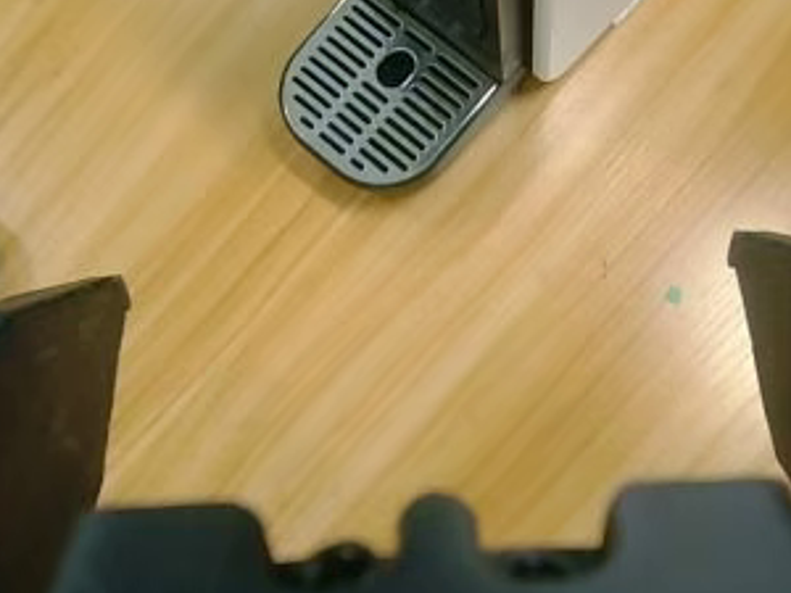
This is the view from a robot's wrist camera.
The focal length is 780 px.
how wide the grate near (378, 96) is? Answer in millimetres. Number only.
84
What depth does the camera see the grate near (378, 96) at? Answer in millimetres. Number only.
348
